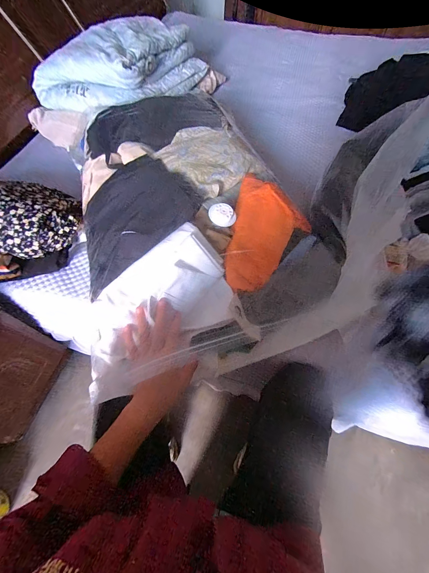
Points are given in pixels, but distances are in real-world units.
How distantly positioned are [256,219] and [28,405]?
86.0 cm

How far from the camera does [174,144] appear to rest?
0.552 m

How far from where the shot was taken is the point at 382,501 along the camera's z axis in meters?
0.746

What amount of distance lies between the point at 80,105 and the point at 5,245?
20.64 inches

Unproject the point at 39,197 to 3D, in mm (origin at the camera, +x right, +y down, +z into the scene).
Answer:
(-378, -193, 536)

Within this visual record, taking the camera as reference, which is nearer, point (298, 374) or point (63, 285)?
point (298, 374)

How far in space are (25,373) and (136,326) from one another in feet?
1.707

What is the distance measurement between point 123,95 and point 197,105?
0.249 metres

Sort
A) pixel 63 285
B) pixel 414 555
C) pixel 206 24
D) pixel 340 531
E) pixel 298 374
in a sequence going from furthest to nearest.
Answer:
pixel 206 24
pixel 340 531
pixel 414 555
pixel 63 285
pixel 298 374

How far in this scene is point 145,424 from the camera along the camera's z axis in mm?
369

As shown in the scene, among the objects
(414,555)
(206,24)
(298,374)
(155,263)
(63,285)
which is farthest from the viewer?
(206,24)

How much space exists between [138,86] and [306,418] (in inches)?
39.80

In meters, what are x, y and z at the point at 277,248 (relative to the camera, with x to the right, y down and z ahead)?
(0.123, -0.074, 0.486)

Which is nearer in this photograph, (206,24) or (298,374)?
(298,374)

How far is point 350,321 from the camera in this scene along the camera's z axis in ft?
1.463

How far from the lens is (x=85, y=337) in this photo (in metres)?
0.861

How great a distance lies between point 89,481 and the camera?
326mm

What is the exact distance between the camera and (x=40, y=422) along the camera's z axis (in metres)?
0.847

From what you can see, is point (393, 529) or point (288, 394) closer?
point (288, 394)

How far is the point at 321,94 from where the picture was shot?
1023 mm

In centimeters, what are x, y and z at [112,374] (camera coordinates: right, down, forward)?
(-16.8, 14.4, 40.6)

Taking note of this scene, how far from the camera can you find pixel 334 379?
18.00 inches

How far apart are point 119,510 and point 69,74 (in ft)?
3.479
